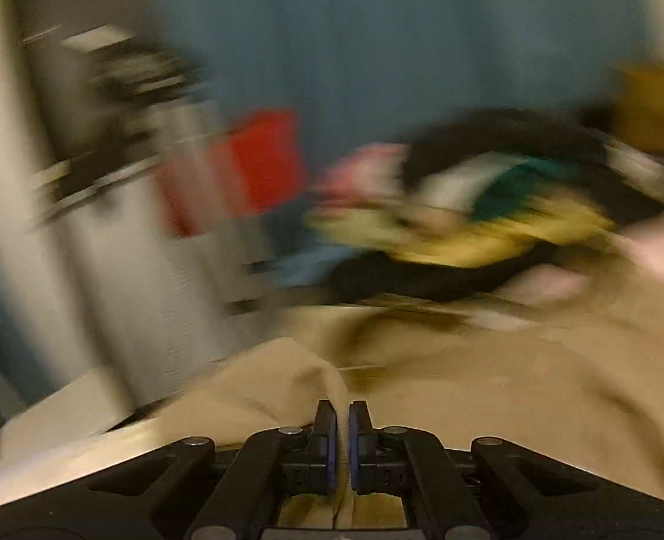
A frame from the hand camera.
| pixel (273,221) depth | 125 cm |
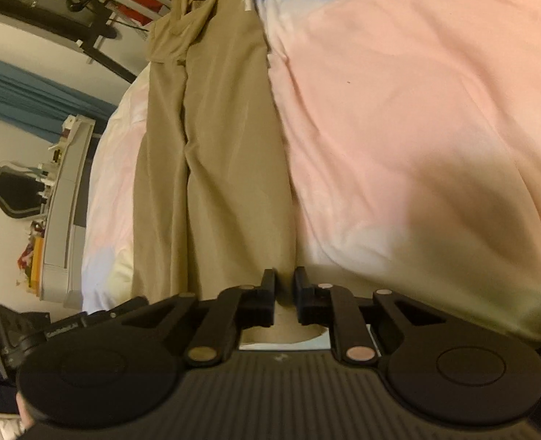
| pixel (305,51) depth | 20 cm |
